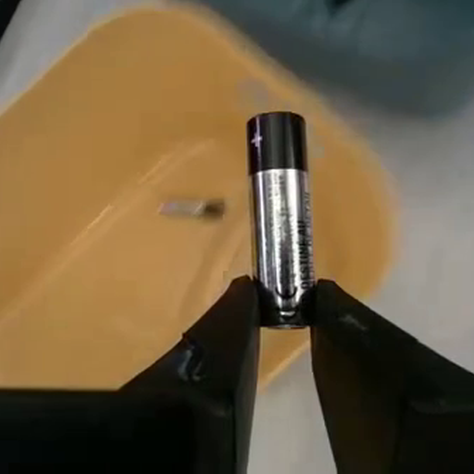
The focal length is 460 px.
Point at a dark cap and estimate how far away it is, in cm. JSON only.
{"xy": [278, 143], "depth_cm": 10.4}
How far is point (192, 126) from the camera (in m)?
0.318
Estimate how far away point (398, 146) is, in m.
0.311
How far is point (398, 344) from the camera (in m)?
0.071
